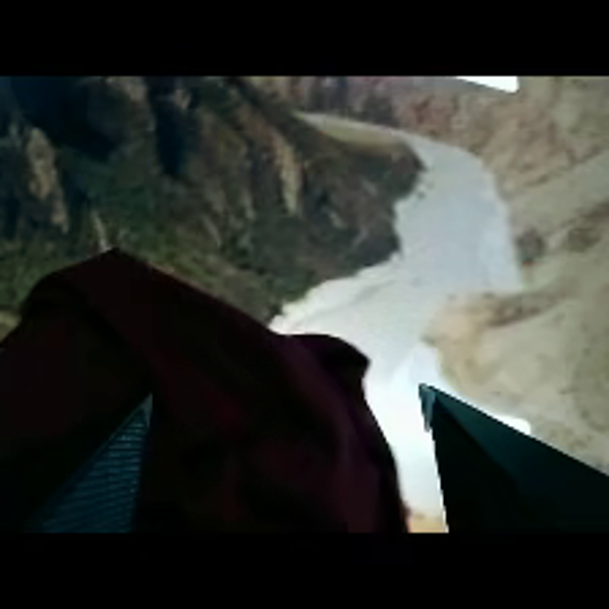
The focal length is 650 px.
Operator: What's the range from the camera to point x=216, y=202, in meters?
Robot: about 0.476 meters
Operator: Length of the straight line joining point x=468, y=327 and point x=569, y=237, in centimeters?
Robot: about 12.6 centimeters
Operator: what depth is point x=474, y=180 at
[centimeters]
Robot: about 53.2 centimeters
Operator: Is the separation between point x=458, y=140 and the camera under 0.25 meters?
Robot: no
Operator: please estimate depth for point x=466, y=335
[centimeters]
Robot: about 50.1 centimeters
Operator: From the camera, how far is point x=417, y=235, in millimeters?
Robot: about 512 millimeters
